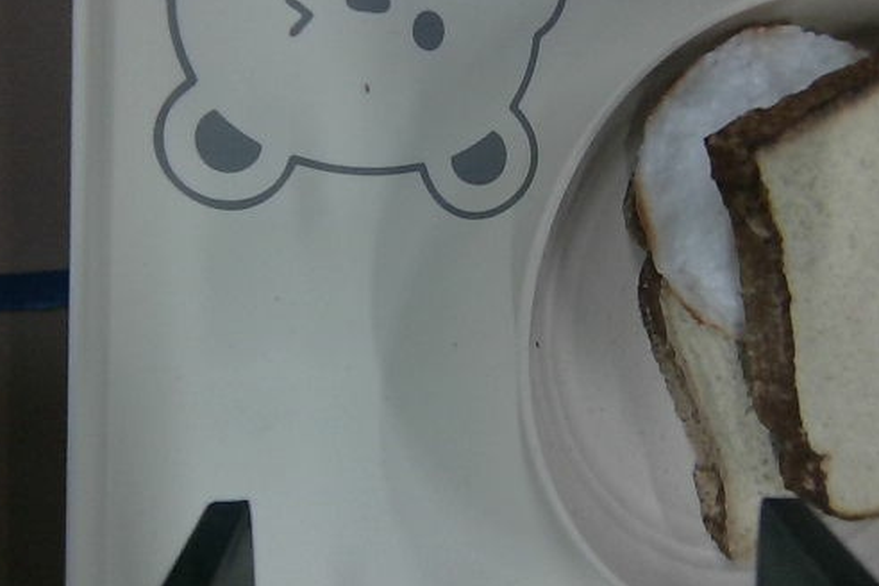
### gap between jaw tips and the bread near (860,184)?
12.6 cm.

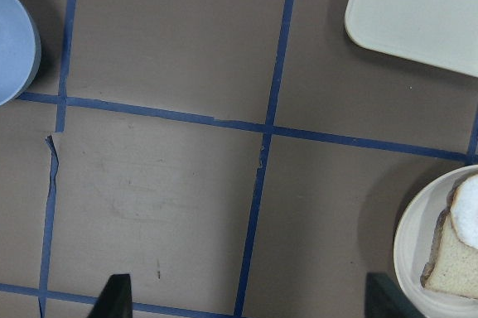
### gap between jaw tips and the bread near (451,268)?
39.7 cm.

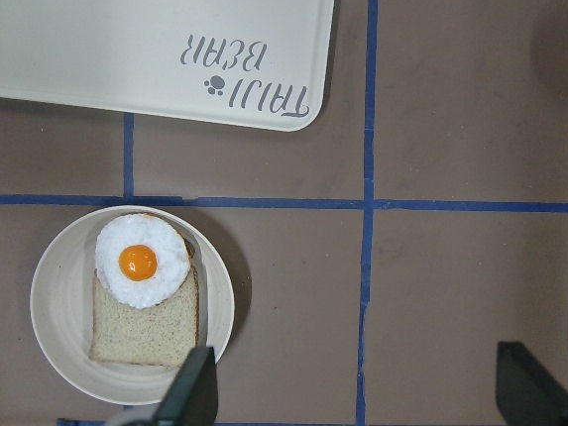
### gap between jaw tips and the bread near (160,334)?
35.7 cm.

